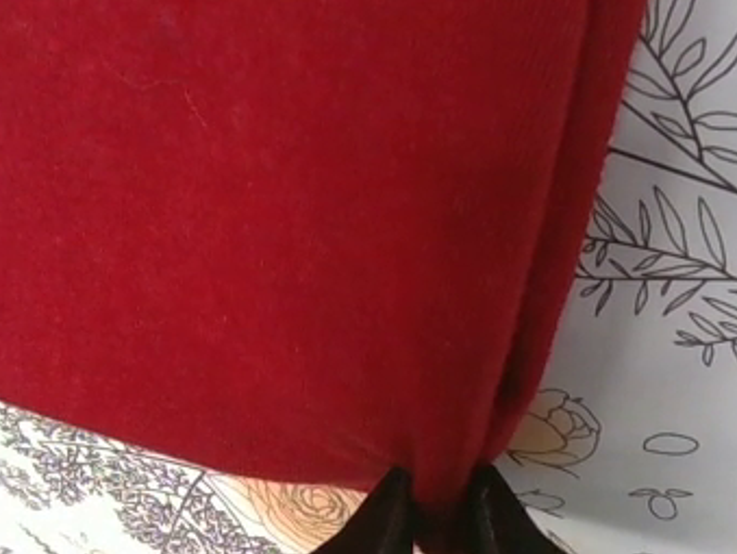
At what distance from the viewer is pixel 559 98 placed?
0.102 metres

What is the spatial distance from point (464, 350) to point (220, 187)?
1.75 inches

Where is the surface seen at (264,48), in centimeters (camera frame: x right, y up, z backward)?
(-1.3, 3.0, -11.8)

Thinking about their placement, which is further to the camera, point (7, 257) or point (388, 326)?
point (7, 257)

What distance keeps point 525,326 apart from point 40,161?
3.31 inches

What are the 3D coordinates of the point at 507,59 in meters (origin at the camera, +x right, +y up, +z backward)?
(0.017, 0.025, -0.103)

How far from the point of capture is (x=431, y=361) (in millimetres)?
130

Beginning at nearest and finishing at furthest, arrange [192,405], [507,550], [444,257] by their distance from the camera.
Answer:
[507,550]
[444,257]
[192,405]

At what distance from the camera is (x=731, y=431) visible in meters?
0.118

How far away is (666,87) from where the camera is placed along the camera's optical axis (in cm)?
9.8

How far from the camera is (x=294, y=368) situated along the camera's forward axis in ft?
0.475

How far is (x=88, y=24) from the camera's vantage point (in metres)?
0.129

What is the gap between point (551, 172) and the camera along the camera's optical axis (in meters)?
0.108

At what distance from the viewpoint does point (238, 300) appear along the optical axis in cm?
14.4

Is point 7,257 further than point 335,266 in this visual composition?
Yes

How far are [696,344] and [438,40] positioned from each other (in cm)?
5.3

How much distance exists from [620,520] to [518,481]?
0.018m

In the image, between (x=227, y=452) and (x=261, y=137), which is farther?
(x=227, y=452)

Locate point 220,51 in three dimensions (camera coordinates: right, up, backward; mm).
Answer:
(-20, 30, -121)

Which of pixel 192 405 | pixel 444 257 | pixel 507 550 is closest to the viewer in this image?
pixel 507 550

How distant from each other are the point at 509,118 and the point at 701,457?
5.9cm

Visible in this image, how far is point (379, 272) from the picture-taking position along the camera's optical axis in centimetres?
12.8

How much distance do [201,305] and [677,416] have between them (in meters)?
0.080
